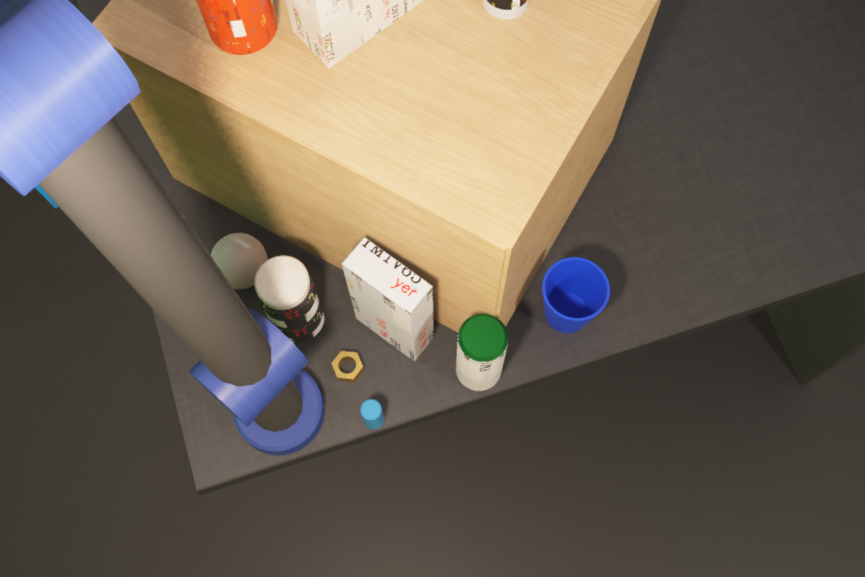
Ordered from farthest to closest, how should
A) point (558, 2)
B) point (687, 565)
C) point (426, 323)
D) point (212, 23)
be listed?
point (687, 565) → point (426, 323) → point (558, 2) → point (212, 23)

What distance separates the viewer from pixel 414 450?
6.281 feet

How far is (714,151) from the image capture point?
3.999ft

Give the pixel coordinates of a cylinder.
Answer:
(372,414)

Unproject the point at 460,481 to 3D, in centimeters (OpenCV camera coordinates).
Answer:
(5.6, 38.3, 189.3)

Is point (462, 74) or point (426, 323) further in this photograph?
point (426, 323)

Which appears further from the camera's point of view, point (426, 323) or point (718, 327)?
point (718, 327)

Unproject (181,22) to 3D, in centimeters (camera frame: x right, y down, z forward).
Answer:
(-24.3, -25.7, 92.5)

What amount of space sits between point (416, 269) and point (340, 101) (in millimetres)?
208

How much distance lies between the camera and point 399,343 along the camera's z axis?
1102mm

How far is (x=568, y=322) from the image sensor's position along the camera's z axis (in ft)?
3.52

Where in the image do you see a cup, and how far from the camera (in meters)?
(574,294), 1.151 meters

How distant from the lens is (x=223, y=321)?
30.01 inches

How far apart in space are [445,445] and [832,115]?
1.00 m

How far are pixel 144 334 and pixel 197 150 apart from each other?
1034 millimetres

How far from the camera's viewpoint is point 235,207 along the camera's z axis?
3.871 feet

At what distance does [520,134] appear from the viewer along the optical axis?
34.67 inches

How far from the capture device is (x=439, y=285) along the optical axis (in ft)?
3.36

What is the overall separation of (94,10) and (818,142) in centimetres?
97.6
